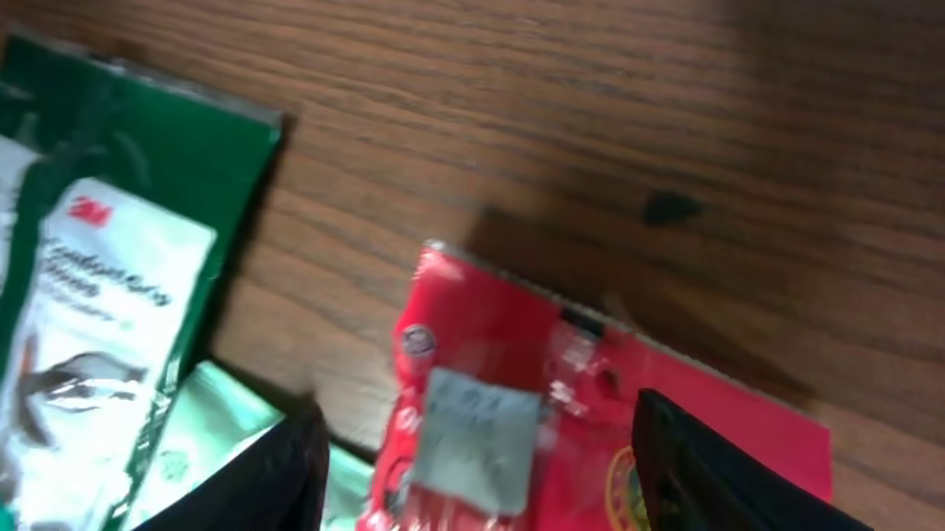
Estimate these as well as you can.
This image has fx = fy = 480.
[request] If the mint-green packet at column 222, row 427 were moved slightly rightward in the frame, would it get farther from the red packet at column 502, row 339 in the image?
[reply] no
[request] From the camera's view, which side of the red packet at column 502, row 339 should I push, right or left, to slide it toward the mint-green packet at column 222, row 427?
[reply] right
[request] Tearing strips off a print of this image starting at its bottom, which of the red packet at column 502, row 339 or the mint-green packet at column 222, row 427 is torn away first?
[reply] the mint-green packet
